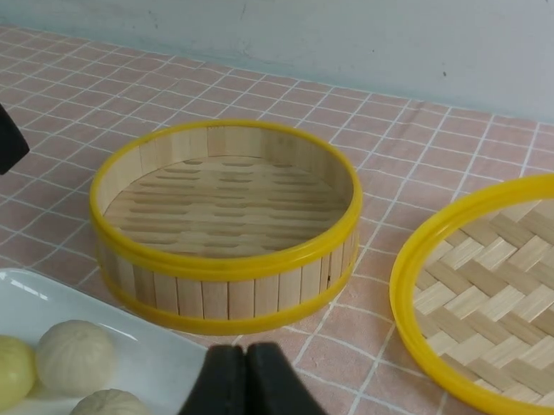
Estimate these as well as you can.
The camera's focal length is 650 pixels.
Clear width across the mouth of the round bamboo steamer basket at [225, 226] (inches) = 8.3in
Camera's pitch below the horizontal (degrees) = 34°
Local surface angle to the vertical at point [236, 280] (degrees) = 3°
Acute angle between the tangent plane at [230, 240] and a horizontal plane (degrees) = 7°
